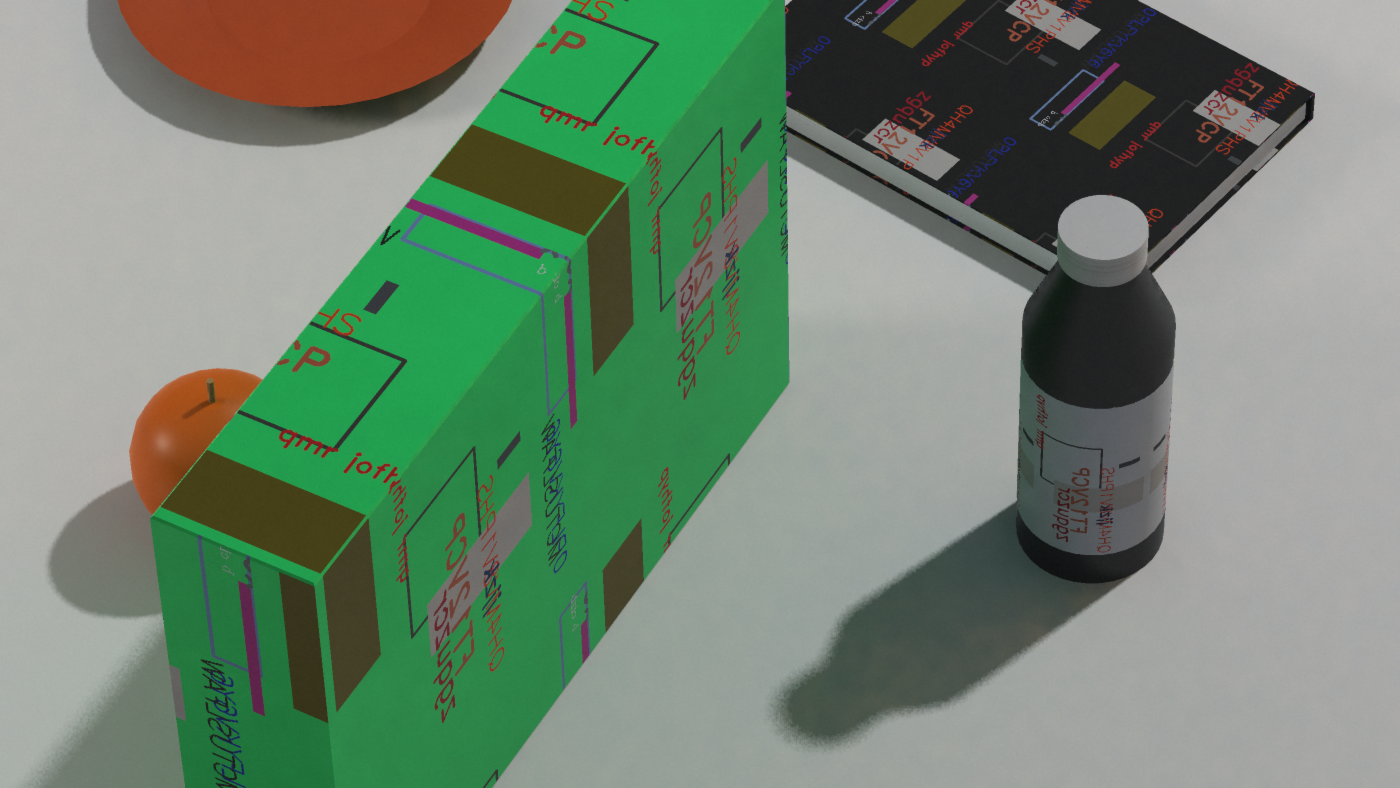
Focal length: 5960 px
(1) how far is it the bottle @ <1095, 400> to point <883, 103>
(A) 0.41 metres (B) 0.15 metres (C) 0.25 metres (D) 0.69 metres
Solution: (C) 0.25 metres
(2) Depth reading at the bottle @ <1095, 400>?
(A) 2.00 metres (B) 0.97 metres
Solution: (A) 2.00 metres
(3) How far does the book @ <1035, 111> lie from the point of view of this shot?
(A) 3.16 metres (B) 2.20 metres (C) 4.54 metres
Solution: (B) 2.20 metres
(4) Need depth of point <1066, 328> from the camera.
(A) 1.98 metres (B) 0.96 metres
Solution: (A) 1.98 metres
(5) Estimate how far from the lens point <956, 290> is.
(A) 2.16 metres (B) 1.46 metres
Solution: (A) 2.16 metres
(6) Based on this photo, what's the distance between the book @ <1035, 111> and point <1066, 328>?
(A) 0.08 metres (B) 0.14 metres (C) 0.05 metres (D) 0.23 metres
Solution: (D) 0.23 metres
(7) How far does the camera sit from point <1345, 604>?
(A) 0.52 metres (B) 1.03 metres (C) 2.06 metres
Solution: (C) 2.06 metres
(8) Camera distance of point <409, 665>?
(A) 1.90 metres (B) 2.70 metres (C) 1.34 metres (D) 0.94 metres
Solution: (A) 1.90 metres
